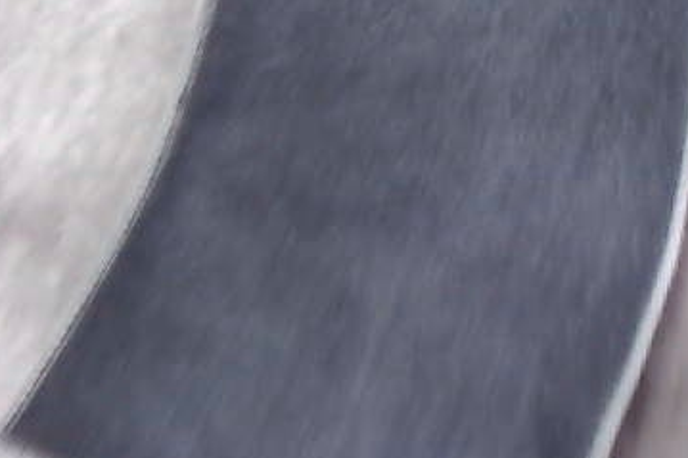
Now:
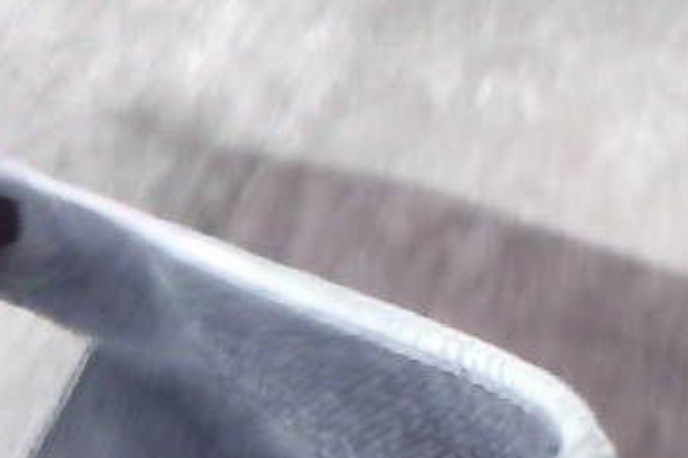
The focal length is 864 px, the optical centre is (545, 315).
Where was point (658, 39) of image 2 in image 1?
out of view
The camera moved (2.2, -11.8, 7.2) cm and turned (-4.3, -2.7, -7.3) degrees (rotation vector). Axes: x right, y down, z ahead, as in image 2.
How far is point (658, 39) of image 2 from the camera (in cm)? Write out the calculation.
Same point in image 1: out of view, so can't triangulate
Estimated depth ≈ 20.7 cm
